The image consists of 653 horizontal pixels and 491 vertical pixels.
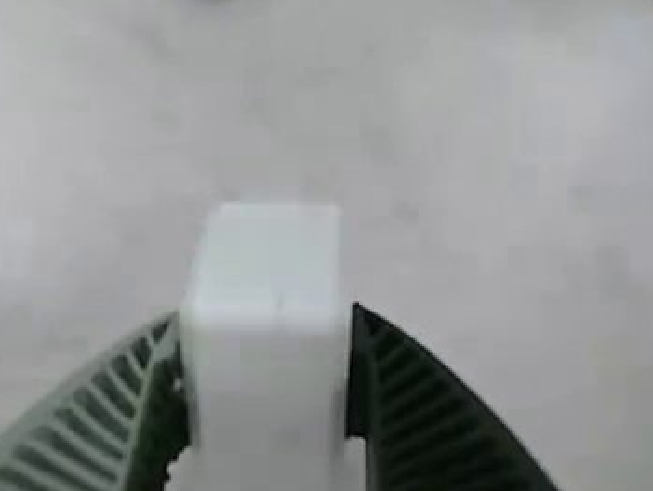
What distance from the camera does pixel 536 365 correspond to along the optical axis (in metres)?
0.160

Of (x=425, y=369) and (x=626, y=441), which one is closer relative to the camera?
(x=425, y=369)

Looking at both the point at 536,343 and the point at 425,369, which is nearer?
the point at 425,369

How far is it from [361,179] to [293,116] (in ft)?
0.055

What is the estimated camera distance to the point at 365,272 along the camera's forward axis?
6.09 inches

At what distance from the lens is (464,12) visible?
0.466 ft

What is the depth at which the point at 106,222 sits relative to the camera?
5.96 inches

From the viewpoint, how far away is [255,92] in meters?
0.145

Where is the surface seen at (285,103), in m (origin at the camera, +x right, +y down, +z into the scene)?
(-0.007, -0.025, 0.146)

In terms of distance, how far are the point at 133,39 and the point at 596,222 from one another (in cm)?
8.7

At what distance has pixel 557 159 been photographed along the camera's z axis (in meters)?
0.151

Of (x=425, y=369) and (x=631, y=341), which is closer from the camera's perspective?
(x=425, y=369)

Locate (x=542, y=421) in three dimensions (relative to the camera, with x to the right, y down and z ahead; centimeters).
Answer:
(4.0, 3.2, 16.4)

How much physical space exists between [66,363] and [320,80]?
0.234 ft

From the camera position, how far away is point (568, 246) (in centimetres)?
15.5

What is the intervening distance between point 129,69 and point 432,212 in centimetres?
5.9

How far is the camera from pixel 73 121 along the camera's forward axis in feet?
0.477
